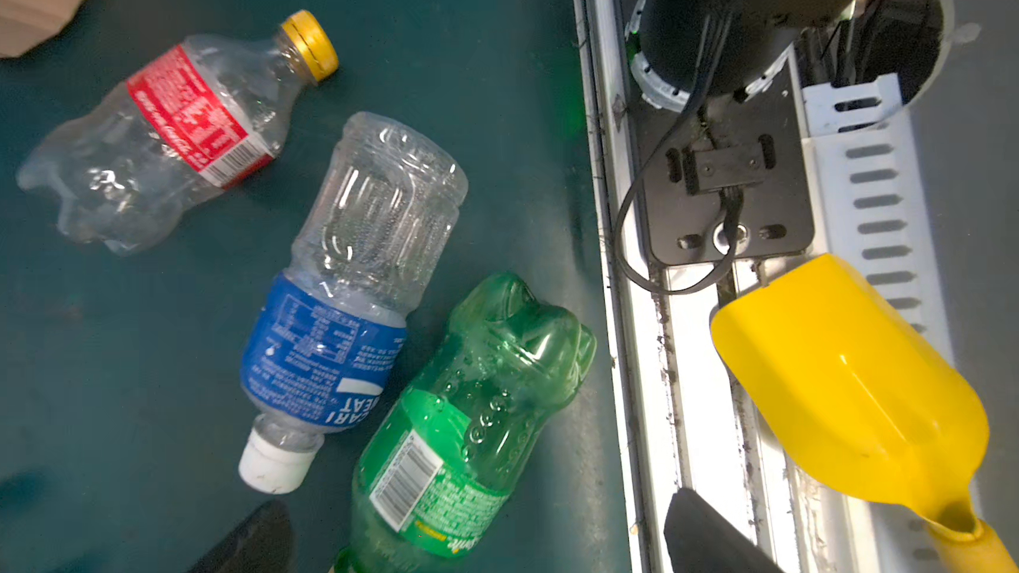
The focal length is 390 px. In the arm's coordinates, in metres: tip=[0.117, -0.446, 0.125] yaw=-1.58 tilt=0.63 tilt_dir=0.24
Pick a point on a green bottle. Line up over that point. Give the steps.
Green bottle: at (464, 418)
Spot straight below the gripper: (496, 443)
Error right in the picture ~ -0.012 m
Error up in the picture ~ 0.008 m
Picture right, in the arm's axes = (cos(yaw), sin(yaw)) = (cos(-1.58), sin(-1.58)) = (-0.009, -1.000)
Picture up, in the arm's axes = (-sin(yaw), cos(yaw)) = (1.000, -0.009)
Move = error right * picture right + error up * picture up = -0.012 * (-0.009, -1.000) + 0.008 * (1.000, -0.009) = (0.008, 0.012) m
Goal = tip + move = (0.117, -0.446) + (0.008, 0.012) = (0.125, -0.434) m
Length of the move = sqrt(0.008**2 + 0.012**2) = 0.014 m
Lined up before moving (within 0.02 m)? 0.014 < 0.02, so yes
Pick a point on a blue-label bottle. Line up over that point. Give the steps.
Blue-label bottle: at (335, 325)
Spot straight below the gripper: (496, 443)
Error right in the picture ~ -0.064 m
Error up in the picture ~ 0.040 m
Picture right, in the arm's axes = (cos(yaw), sin(yaw)) = (cos(-1.58), sin(-1.58)) = (-0.009, -1.000)
Picture up, in the arm's axes = (-sin(yaw), cos(yaw)) = (1.000, -0.009)
Move = error right * picture right + error up * picture up = -0.064 * (-0.009, -1.000) + 0.040 * (1.000, -0.009) = (0.041, 0.064) m
Goal = tip + move = (0.117, -0.446) + (0.041, 0.064) = (0.158, -0.382) m
Length of the move = sqrt(0.041**2 + 0.064**2) = 0.076 m
Lined up before moving (within 0.02 m)? 0.076 >= 0.02, so no
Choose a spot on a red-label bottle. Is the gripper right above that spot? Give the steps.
Red-label bottle: at (183, 136)
Spot straight below the gripper: (496, 443)
Error right in the picture ~ -0.148 m
Error up in the picture ~ 0.127 m
Picture right, in the arm's axes = (cos(yaw), sin(yaw)) = (cos(-1.58), sin(-1.58)) = (-0.009, -1.000)
Picture up, in the arm's axes = (-sin(yaw), cos(yaw)) = (1.000, -0.009)
Move = error right * picture right + error up * picture up = -0.148 * (-0.009, -1.000) + 0.127 * (1.000, -0.009) = (0.128, 0.147) m
Goal = tip + move = (0.117, -0.446) + (0.128, 0.147) = (0.245, -0.299) m
Length of the move = sqrt(0.128**2 + 0.147**2) = 0.195 m
Lined up (within 0.02 m)? 0.195 >= 0.02, so no
